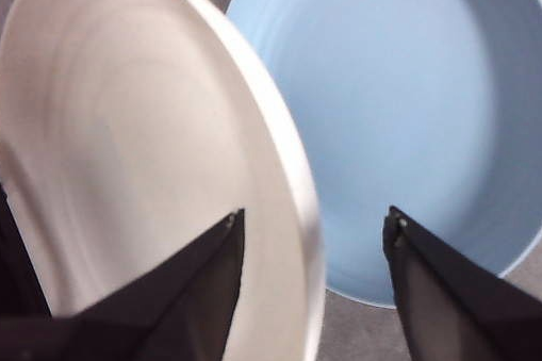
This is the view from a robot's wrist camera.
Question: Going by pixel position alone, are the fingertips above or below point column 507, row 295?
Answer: Above

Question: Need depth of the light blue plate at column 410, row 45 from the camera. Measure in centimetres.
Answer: About 24.9 centimeters

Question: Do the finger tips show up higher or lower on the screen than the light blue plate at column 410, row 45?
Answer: Lower

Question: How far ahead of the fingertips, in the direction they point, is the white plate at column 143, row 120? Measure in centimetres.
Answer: About 8.0 centimeters

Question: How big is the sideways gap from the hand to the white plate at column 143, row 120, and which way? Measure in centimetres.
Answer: Left: 7.4 centimeters

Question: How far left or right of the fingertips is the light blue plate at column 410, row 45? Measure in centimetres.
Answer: Right: 4.9 centimeters

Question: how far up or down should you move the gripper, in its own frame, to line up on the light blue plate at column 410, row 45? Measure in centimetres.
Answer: Up: 2.4 centimeters

